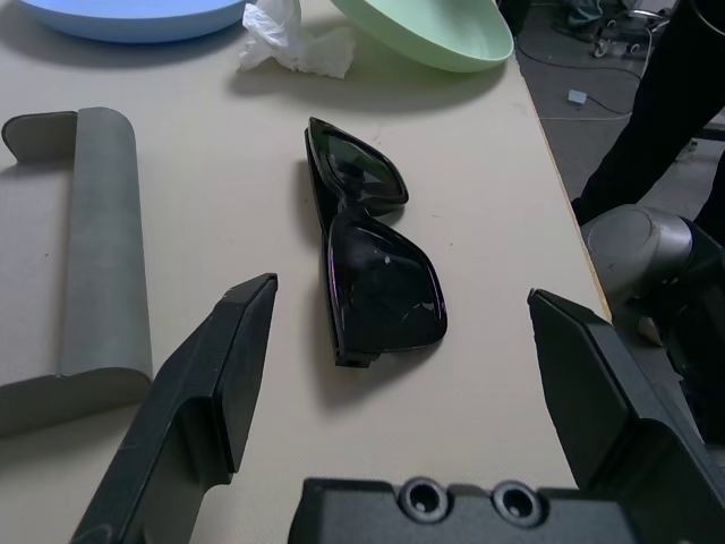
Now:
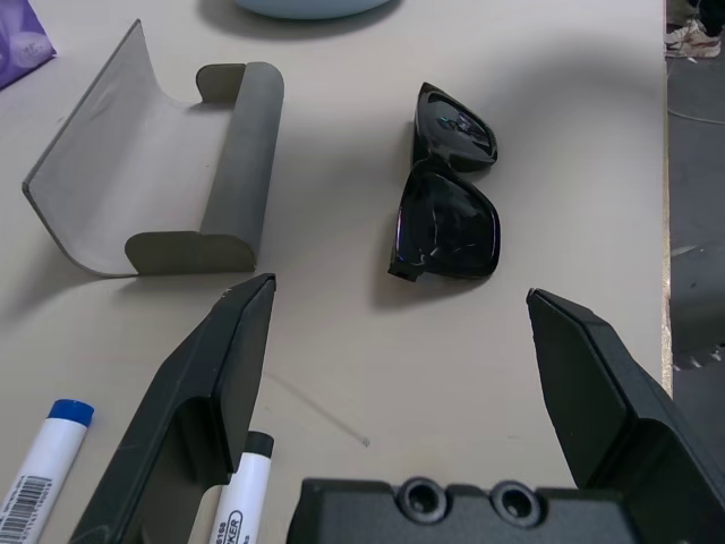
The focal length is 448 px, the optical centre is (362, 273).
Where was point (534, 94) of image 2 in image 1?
[419, 119]
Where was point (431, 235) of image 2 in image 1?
[372, 304]
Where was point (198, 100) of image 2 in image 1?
[11, 162]
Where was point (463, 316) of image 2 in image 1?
[430, 394]
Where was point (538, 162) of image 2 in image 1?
[448, 193]
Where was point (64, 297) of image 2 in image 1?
out of view
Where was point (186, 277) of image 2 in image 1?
[47, 431]
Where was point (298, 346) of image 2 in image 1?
[242, 493]
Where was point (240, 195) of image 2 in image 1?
[112, 300]
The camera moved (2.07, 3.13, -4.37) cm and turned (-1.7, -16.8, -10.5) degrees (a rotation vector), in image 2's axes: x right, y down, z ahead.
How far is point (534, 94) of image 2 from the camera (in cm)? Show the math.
Same point in image 1: (419, 119)
Lens distortion: small
Corrected for the turn = (419, 119) rotated by (1.7, 16.8, 10.5) degrees = (596, 116)
Disparity in x = 596 − 534 = 62 px
Pixels from centre = 596 − 362 = 234 px
Depth = (focal length × move right − pixels from centre × move ahead) / disparity = (448 × 2.07 − 234 × (-4.37)) / 62 = (927.36 − (-1022.58)) / 62 = 1949.94 / 62 = 31.5 cm
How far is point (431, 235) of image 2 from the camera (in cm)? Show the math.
Same point in image 1: (372, 304)
Lens distortion: small
Corrected for the turn = (372, 304) rotated by (1.7, 16.8, 10.5) degrees = (502, 306)
Disparity in x = 502 − 431 = 71 px
Pixels from centre = 502 − 362 = 140 px
Depth = (focal length × move right − pixels from centre × move ahead) / disparity = (448 × 2.07 − 140 × (-4.37)) / 71 = (927.36 − (-611.8)) / 71 = 1539.16 / 71 = 21.7 cm
